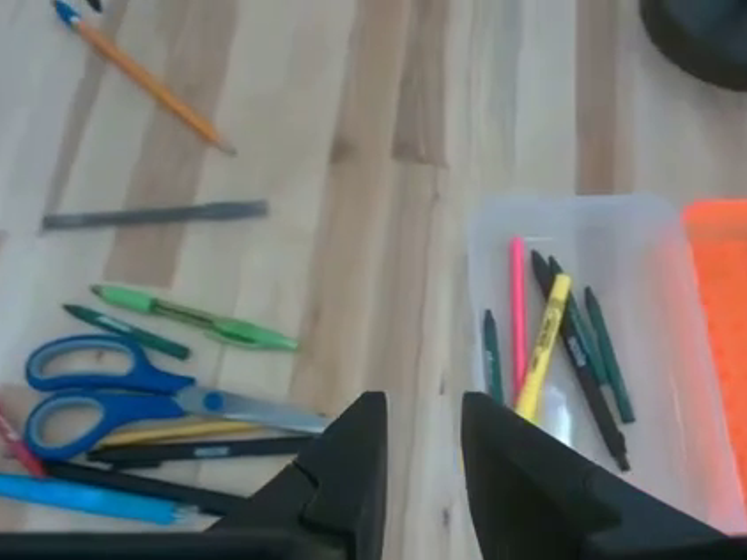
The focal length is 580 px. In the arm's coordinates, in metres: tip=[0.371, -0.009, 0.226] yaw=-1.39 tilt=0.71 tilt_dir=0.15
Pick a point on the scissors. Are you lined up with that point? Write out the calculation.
Scissors: at (142, 394)
Going straight down, the gripper lands at: (376, 491)
Error right in the image ≈ -0.140 m
Error up in the image ≈ 0.054 m
Image right, in the arm's axes = (cos(yaw), sin(yaw)) = (cos(-1.39), sin(-1.39)) = (0.180, -0.984)
Image up, in the arm's axes = (-sin(yaw), cos(yaw)) = (0.984, 0.180)
Move = error right × image right + error up × image up = -0.140 × (0.180, -0.984) + 0.054 × (0.984, 0.180) = (0.028, 0.147) m
New position = tip + move = (0.371, -0.009) + (0.028, 0.147) = (0.399, 0.138) m
Length of the move = √(0.028² + 0.147²) = 0.150 m
Lined up (within 0.02 m)? 0.150 ≥ 0.02, so no
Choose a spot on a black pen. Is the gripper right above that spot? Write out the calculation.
Black pen: at (570, 339)
Going straight down, the gripper lands at: (376, 491)
Error right in the image ≈ 0.119 m
Error up in the image ≈ 0.089 m
Image right, in the arm's axes = (cos(yaw), sin(yaw)) = (cos(-1.39), sin(-1.39)) = (0.180, -0.984)
Image up, in the arm's axes = (-sin(yaw), cos(yaw)) = (0.984, 0.180)
Move = error right × image right + error up × image up = 0.119 × (0.180, -0.984) + 0.089 × (0.984, 0.180) = (0.109, -0.101) m
New position = tip + move = (0.371, -0.009) + (0.109, -0.101) = (0.480, -0.110) m
Length of the move = √(0.109² + (-0.101)²) = 0.149 m
Lined up (within 0.02 m)? 0.149 ≥ 0.02, so no
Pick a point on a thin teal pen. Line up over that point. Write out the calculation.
Thin teal pen: at (492, 358)
Going straight down, the gripper lands at: (376, 491)
Error right in the image ≈ 0.071 m
Error up in the image ≈ 0.077 m
Image right, in the arm's axes = (cos(yaw), sin(yaw)) = (cos(-1.39), sin(-1.39)) = (0.180, -0.984)
Image up, in the arm's axes = (-sin(yaw), cos(yaw)) = (0.984, 0.180)
Move = error right × image right + error up × image up = 0.071 × (0.180, -0.984) + 0.077 × (0.984, 0.180) = (0.089, -0.056) m
New position = tip + move = (0.371, -0.009) + (0.089, -0.056) = (0.460, -0.065) m
Length of the move = √(0.089² + (-0.056)²) = 0.105 m
Lined up before moving (within 0.02 m)? 0.105 ≥ 0.02, so no
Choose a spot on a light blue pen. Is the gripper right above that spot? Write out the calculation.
Light blue pen: at (59, 495)
Going straight down, the gripper lands at: (376, 491)
Error right in the image ≈ -0.177 m
Error up in the image ≈ -0.005 m
Image right, in the arm's axes = (cos(yaw), sin(yaw)) = (cos(-1.39), sin(-1.39)) = (0.180, -0.984)
Image up, in the arm's axes = (-sin(yaw), cos(yaw)) = (0.984, 0.180)
Move = error right × image right + error up × image up = -0.177 × (0.180, -0.984) + (-0.005) × (0.984, 0.180) = (-0.037, 0.173) m
New position = tip + move = (0.371, -0.009) + (-0.037, 0.173) = (0.334, 0.164) m
Length of the move = √((-0.037)² + 0.173²) = 0.177 m
Lined up (within 0.02 m)? 0.177 ≥ 0.02, so no
